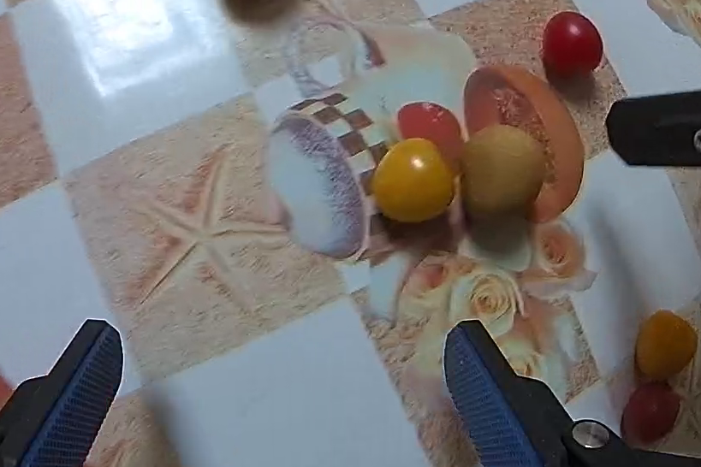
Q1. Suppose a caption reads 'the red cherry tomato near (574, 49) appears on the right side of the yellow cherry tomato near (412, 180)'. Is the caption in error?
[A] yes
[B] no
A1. B

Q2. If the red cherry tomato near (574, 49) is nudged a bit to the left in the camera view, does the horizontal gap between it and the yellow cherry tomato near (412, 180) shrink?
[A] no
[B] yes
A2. B

